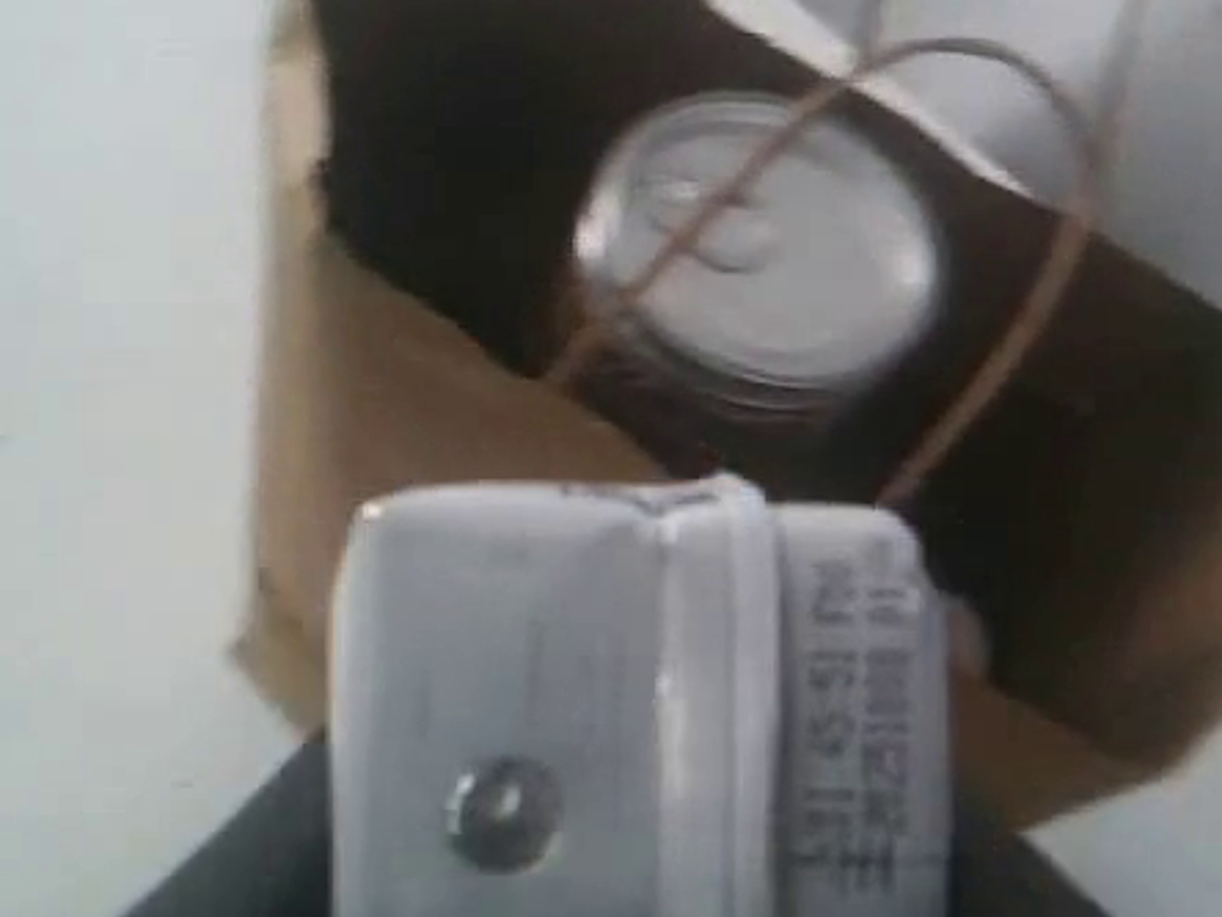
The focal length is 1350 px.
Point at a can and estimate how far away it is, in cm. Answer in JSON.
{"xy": [805, 293], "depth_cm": 28.1}
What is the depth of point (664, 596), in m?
0.097
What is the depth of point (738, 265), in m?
0.281
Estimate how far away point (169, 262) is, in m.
0.596
